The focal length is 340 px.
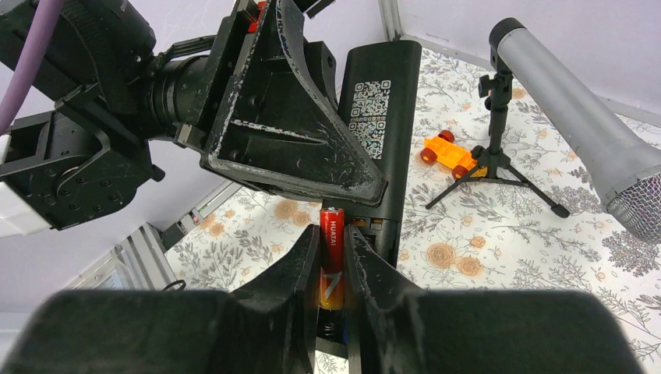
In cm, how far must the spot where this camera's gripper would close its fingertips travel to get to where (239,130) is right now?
6.9

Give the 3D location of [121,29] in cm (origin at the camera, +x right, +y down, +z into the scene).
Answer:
(-12.2, -9.3, 19.2)

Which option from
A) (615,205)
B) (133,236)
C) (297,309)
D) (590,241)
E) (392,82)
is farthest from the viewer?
(133,236)

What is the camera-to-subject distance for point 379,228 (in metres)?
0.146

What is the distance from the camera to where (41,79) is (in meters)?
0.189

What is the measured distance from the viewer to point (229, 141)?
0.538 ft

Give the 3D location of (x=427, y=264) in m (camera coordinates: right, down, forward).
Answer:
(0.135, 0.106, 0.483)

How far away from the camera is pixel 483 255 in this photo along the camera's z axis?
468 millimetres

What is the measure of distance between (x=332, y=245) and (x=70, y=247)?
0.710 meters

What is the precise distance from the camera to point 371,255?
0.340ft

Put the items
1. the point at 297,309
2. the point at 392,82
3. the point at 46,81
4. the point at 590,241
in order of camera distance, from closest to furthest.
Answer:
the point at 297,309 → the point at 392,82 → the point at 46,81 → the point at 590,241

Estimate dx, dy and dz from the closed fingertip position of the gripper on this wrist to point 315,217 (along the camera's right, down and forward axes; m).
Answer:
(-0.031, 0.028, 0.437)

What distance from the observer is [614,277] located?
0.408 meters

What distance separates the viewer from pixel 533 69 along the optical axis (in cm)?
28.8

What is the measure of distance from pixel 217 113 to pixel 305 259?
0.101 meters

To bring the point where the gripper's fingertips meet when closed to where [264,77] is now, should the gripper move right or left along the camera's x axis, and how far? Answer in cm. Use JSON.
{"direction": "left", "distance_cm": 3.5}

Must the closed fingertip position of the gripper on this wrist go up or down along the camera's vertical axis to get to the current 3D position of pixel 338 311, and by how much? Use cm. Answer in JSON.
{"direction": "down", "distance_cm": 3.3}

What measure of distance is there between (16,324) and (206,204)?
38.8 cm

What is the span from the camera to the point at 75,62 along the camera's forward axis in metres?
0.191

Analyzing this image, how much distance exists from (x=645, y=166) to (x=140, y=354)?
0.272 meters

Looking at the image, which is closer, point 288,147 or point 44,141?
point 288,147

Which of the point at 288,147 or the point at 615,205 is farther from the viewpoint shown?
the point at 615,205

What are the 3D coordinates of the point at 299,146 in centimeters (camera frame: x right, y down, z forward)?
(-1.6, -2.1, 16.1)

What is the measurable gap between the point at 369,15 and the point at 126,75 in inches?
27.72

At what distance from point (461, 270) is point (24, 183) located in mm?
465

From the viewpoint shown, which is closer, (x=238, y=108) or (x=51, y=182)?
(x=238, y=108)

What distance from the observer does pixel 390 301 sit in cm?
7.1
